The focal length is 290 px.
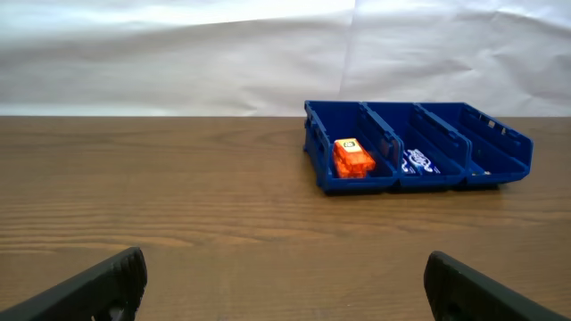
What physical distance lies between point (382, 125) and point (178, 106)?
0.399 meters

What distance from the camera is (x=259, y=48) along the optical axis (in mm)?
545

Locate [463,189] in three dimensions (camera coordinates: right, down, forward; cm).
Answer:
(27.3, 4.2, 42.5)

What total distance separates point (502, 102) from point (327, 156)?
1.848 feet

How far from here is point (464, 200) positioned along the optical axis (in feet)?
1.328

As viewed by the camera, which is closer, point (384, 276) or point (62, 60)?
point (384, 276)

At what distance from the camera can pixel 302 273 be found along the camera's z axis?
289mm

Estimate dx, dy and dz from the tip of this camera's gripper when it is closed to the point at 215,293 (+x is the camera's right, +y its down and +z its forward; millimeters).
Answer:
(-59, 87, 170)

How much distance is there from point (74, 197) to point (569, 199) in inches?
27.24

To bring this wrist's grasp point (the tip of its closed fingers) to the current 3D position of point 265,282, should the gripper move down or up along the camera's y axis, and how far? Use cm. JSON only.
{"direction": "down", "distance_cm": 8.1}

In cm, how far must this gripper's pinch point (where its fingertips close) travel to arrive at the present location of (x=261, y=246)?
22.8

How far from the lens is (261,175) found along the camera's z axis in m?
0.433

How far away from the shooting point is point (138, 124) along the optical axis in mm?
562

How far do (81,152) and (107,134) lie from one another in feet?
0.226

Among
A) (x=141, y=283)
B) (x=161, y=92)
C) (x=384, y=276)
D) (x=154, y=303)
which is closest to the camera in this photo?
(x=141, y=283)

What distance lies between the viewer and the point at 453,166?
40.0 cm

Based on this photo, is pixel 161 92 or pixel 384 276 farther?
pixel 161 92

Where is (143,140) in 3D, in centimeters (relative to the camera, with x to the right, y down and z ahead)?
(-24.0, -3.7, 50.9)

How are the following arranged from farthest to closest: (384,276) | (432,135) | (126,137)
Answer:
(126,137)
(432,135)
(384,276)

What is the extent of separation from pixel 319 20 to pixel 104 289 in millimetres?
548

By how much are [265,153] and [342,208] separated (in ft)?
0.560

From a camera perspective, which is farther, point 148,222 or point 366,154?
point 366,154

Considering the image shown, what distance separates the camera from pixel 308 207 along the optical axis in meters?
0.377

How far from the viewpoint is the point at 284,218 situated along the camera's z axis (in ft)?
1.173

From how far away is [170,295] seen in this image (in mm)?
262

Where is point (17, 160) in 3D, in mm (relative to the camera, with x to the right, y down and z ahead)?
(-400, -2, 438)

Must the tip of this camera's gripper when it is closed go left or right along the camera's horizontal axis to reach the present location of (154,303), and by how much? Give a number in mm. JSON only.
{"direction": "left", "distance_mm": 111}
